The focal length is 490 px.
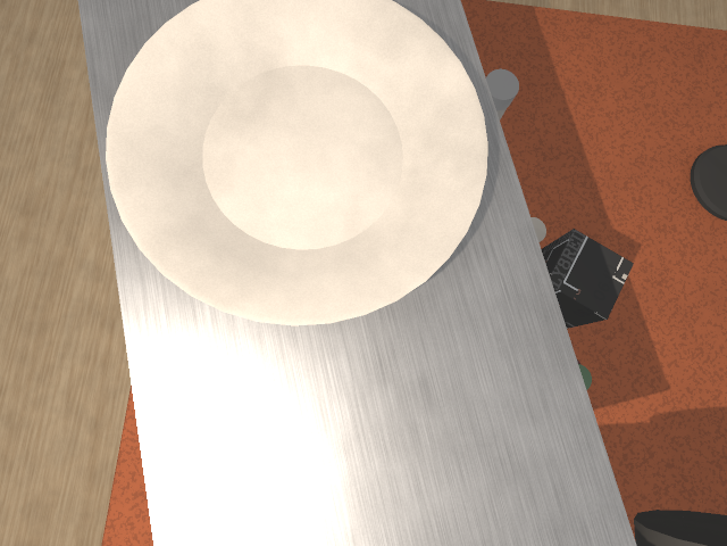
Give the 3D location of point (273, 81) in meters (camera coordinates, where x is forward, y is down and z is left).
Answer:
(0.250, -0.098, 0.046)

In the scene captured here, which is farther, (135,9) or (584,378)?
(584,378)

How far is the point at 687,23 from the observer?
64.05 inches

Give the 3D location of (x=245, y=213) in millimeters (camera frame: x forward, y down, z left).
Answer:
(233, -29, 56)

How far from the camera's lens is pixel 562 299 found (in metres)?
0.499

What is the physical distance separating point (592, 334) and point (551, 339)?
51.4cm

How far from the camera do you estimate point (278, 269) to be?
22.3cm

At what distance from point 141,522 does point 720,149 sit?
97.0 centimetres

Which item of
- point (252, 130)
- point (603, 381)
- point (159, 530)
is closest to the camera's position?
point (159, 530)

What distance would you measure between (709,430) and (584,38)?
2.048ft

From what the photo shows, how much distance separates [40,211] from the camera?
1.337 meters

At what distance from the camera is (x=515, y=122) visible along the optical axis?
0.755 meters

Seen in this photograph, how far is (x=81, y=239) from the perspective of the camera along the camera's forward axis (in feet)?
4.355

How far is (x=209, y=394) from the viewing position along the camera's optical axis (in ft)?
0.715

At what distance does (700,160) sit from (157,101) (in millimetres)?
804

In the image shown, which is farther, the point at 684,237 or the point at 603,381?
the point at 684,237

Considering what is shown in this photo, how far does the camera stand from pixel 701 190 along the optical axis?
2.405ft
